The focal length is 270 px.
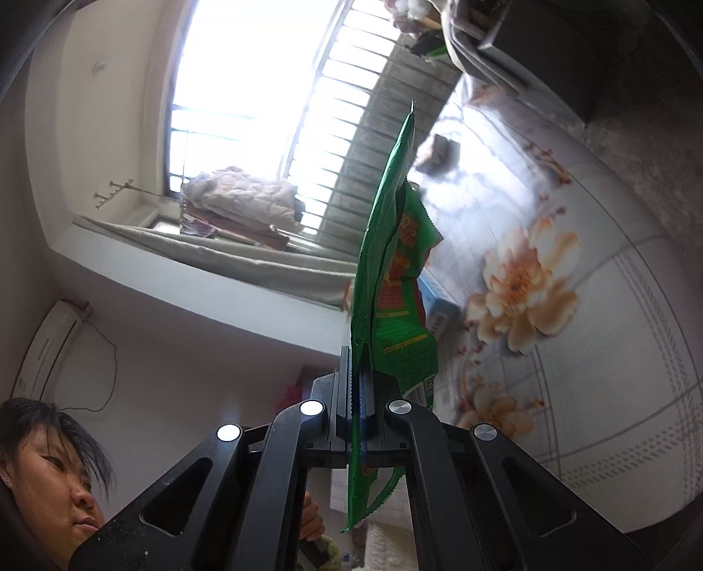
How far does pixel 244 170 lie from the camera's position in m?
1.83

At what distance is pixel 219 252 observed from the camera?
138.6 cm

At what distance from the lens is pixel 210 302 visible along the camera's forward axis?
1207mm

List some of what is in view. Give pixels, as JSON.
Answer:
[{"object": "green barbecue chip bag", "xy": [387, 272]}]

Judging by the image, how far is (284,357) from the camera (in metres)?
1.31

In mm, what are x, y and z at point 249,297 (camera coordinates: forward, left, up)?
(1322, 571, -56)

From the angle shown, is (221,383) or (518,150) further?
(221,383)

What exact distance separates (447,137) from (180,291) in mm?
1359

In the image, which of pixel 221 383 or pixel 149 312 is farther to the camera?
pixel 221 383

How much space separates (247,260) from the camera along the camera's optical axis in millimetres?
1419

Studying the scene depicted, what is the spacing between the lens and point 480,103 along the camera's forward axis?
333mm

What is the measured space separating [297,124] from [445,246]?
1.97 m

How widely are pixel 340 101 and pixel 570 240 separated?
205.5 cm

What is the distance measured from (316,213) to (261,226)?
28.00 inches

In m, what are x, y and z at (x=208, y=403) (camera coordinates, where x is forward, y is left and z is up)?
(1.309, 0.899, -0.699)

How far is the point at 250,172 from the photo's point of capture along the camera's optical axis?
182.7 centimetres

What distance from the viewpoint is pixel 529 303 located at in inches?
7.20

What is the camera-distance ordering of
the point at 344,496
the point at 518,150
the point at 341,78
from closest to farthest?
1. the point at 518,150
2. the point at 344,496
3. the point at 341,78
